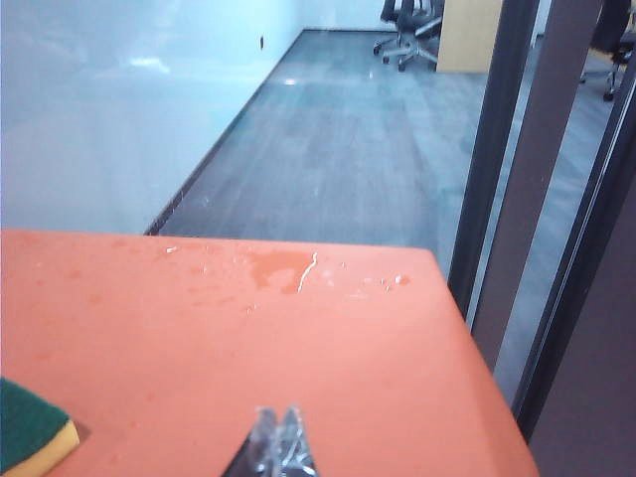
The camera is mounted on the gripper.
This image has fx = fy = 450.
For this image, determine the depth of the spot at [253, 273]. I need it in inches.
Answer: About 17.9 inches
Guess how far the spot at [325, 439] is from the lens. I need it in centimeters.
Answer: About 29.9 centimeters
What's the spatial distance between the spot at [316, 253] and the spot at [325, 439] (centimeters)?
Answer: About 22.1 centimeters
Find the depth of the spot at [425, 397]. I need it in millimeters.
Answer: About 328 millimeters
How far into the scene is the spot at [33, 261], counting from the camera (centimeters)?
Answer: About 46.7 centimeters
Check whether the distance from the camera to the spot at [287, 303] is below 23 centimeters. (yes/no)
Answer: No
